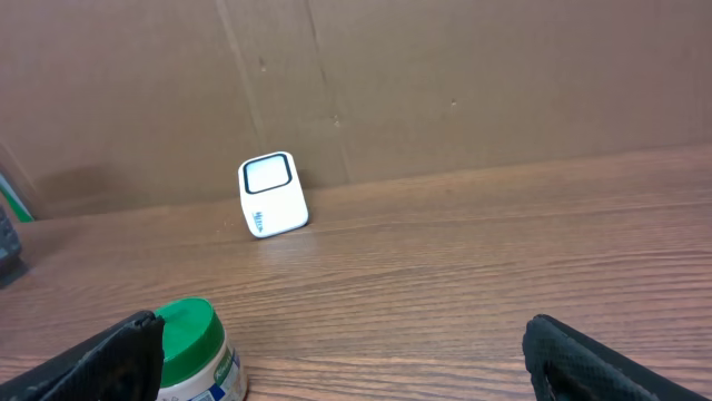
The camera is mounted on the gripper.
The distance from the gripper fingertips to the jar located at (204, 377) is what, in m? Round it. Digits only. 0.21
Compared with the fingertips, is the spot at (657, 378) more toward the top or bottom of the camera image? bottom
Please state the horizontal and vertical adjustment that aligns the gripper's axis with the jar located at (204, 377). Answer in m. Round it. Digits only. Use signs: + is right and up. (-0.11, -0.15)
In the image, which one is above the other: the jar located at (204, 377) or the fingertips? the fingertips
